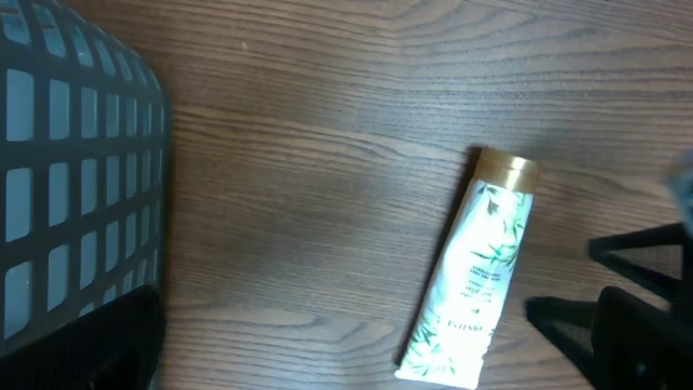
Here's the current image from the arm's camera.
In the picture from the camera on the wrist, what's the up/down difference between the grey plastic basket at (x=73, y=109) and the gripper's direction line?
Answer: Up 0.016 meters
Along the direction of approach, how far does the grey plastic basket lie ahead of the tips?
(A) 0.100 meters
(B) 0.151 meters
Answer: A
Lateral offset direction of the grey plastic basket relative to the TCP: left or right?
(A) left
(B) right
Answer: A
